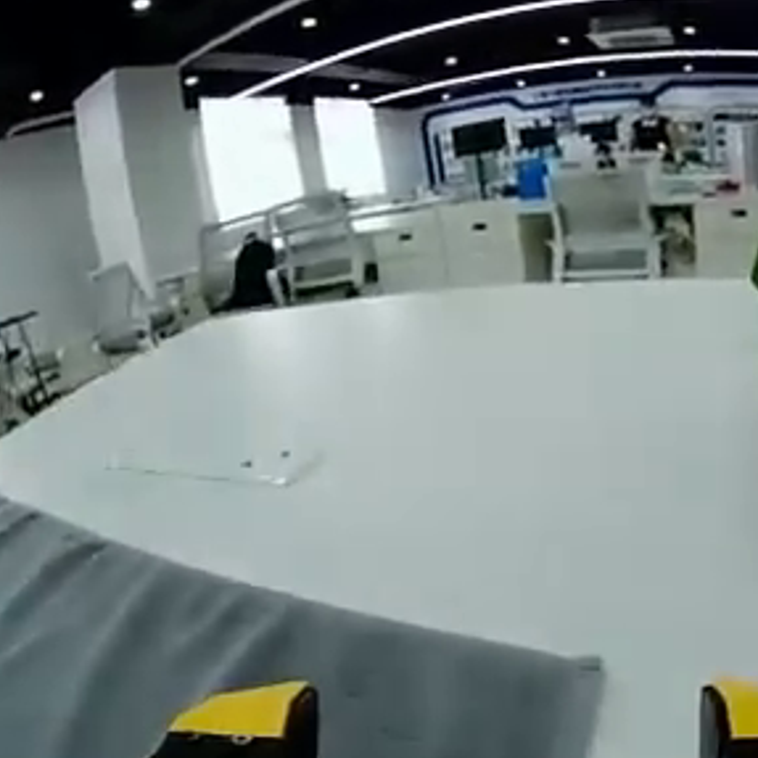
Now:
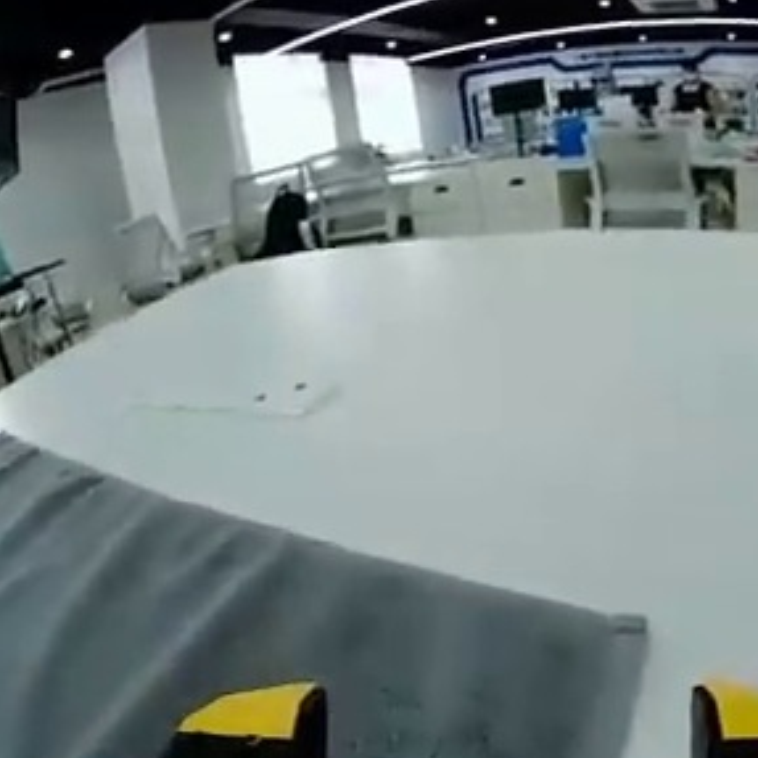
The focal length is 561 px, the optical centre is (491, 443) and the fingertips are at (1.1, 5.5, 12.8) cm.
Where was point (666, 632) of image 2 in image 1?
[620, 673]
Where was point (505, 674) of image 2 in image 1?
[483, 713]
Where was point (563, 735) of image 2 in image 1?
out of view
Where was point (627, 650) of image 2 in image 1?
[585, 691]
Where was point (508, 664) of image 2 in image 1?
[485, 704]
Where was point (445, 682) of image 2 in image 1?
[432, 722]
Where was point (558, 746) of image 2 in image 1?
out of view
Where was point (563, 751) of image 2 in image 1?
out of view
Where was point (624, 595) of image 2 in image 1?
[582, 640]
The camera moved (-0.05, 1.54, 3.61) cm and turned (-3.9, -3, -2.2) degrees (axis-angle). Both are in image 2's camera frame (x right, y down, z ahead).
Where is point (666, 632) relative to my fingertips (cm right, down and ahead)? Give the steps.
In image 1: (620, 673)
Lens distortion: too large to triangulate
Estimated depth: about 18.4 cm
Right of the camera: about 6.2 cm
Down from the camera: about 6.7 cm
From the fingertips = (right, down, depth) - fingertips = (6.2, 6.7, 18.4) - (1.1, 5.5, 12.8) = (5.1, 1.2, 5.6) cm
Between the fingers? no
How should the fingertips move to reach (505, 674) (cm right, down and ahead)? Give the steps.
In image 1: (483, 713)
Lens distortion: too large to triangulate
Estimated depth: about 17.9 cm
Right of the camera: about 0.5 cm
Down from the camera: about 7.9 cm
From the fingertips = (right, down, depth) - fingertips = (0.5, 7.9, 17.9) - (1.1, 5.5, 12.8) = (-0.6, 2.4, 5.1) cm
Between the fingers? no
